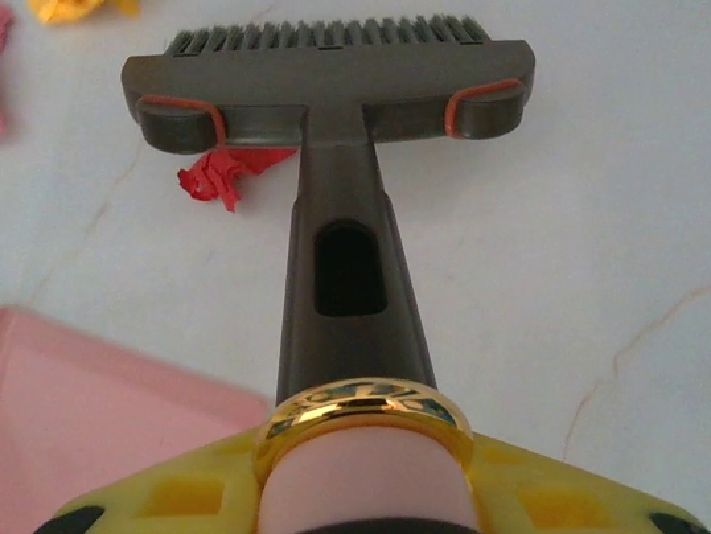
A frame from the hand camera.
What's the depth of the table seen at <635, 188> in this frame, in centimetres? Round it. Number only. 25
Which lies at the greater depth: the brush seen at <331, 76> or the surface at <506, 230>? surface at <506, 230>
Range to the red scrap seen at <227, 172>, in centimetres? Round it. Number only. 25
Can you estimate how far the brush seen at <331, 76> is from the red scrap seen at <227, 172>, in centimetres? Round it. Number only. 9
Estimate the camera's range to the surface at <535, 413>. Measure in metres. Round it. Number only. 0.24
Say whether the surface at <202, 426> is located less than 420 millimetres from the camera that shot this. Yep
